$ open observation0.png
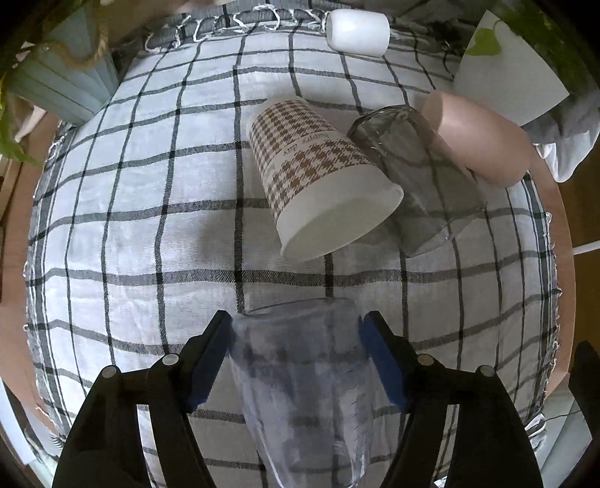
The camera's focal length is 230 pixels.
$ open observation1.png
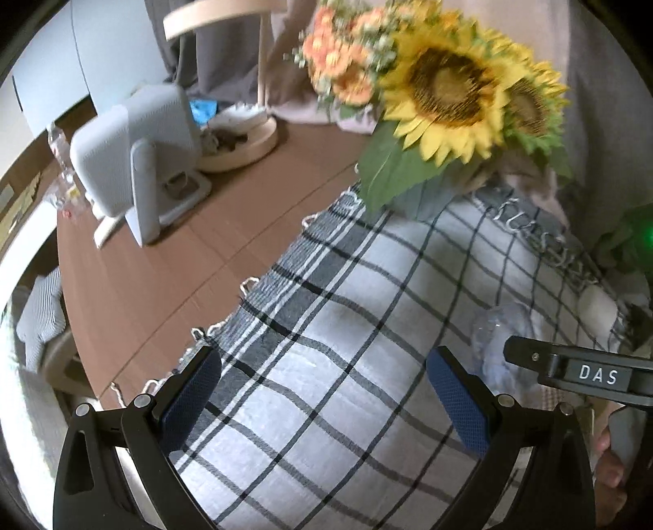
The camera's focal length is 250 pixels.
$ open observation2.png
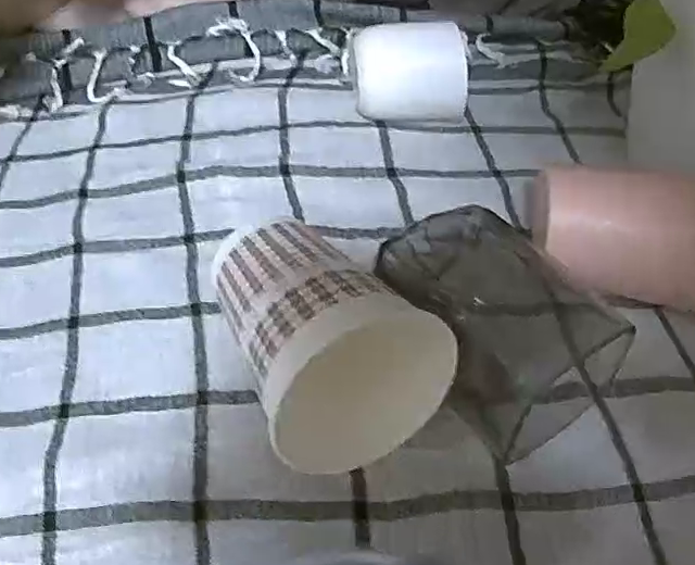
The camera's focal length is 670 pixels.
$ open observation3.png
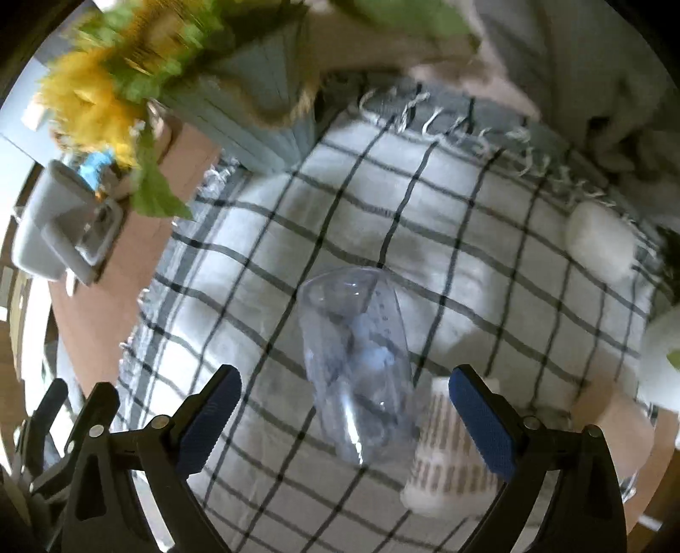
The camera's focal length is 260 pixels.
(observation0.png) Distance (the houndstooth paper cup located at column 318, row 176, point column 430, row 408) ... 9.7 centimeters.
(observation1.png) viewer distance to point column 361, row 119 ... 41.9 centimeters.
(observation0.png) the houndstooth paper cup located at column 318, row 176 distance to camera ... 9.6 centimeters.
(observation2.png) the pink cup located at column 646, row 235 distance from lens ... 29.1 centimeters.
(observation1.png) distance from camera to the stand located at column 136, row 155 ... 18.8 centimeters.
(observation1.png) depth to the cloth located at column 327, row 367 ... 22.0 centimeters.
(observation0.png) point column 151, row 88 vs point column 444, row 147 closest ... Point column 444, row 147.
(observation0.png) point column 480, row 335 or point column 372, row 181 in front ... Point column 372, row 181.
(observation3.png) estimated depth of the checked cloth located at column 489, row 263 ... 21.4 centimeters.
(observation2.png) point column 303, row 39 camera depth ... 47.1 centimeters.
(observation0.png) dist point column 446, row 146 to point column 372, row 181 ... 8.6 centimeters.
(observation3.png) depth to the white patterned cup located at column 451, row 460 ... 13.1 centimeters.
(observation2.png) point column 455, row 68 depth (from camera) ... 39.7 centimeters.
